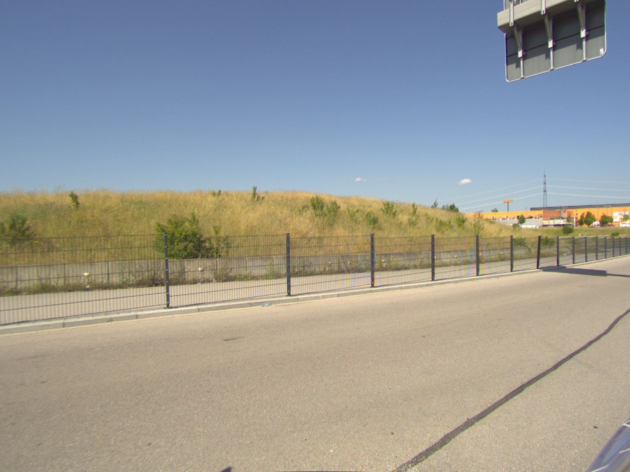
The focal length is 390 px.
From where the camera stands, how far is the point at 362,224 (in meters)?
26.7

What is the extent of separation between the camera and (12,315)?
6993mm

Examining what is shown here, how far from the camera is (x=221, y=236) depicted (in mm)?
18116

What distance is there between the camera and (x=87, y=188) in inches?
921

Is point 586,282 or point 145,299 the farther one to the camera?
point 586,282

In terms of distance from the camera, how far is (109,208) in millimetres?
19576

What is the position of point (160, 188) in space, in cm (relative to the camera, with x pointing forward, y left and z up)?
(2383, 935, 277)

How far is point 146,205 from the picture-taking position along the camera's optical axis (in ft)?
64.5

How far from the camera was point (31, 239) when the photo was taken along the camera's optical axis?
1397 centimetres

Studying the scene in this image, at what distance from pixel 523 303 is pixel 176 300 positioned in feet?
24.0

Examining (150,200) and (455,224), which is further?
(455,224)

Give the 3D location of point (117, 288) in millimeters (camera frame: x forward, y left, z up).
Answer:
(10764, 5376, -1364)

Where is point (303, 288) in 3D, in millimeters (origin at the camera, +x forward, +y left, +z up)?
(10299, 295, -1324)

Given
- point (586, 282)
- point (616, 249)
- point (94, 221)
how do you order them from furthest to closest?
point (616, 249) → point (94, 221) → point (586, 282)

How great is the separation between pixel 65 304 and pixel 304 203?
22819 millimetres

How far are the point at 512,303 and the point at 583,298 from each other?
203 centimetres

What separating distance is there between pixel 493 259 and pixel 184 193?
63.2ft

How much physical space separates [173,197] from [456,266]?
16937mm

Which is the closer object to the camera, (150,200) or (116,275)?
(116,275)

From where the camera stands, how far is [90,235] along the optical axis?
1483cm

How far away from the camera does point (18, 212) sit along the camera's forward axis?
53.7 feet

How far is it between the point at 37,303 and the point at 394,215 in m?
26.9

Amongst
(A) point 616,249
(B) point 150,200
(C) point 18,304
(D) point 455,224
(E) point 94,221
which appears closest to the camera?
(C) point 18,304
